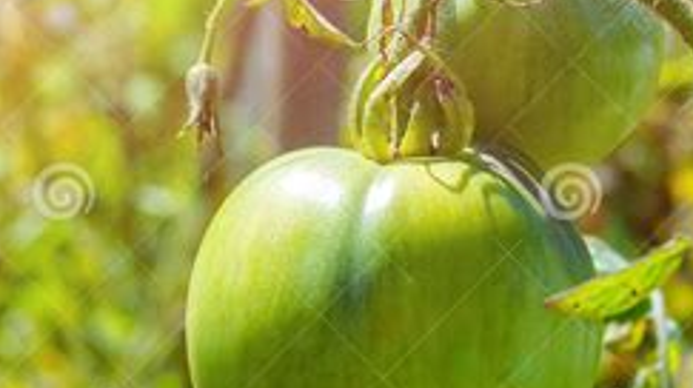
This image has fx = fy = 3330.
| the large unripe tomato at (383, 323) depth | 648 millimetres |
